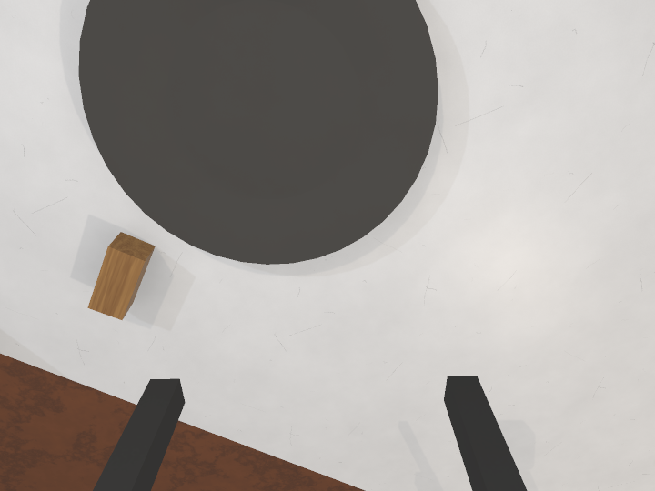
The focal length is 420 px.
From where the camera stands, is the plate at (261, 116) or the spot at pixel (438, 349) closer? Answer in a sentence.
Of the plate at (261, 116) and the spot at pixel (438, 349), the shallower in depth is the plate at (261, 116).
how far away is the plate at (261, 116) from the block at (120, 275)
No need to be exact. Answer in a sentence.
The straight-line distance between the block at (120, 275) and the plate at (261, 116) is 177 mm.
Depth reading at the block at (120, 275)? No need to be exact. Answer in a sentence.
Relative to the camera, the block at (120, 275) sits at a depth of 350 mm.
Judge whether the spot at pixel (604, 9) lies more than 200 mm away from the camera.
yes
What's the camera's distance to the spot at pixel (609, 373)? No need to be exact. Answer in a sentence.
The depth of the spot at pixel (609, 373) is 454 mm.
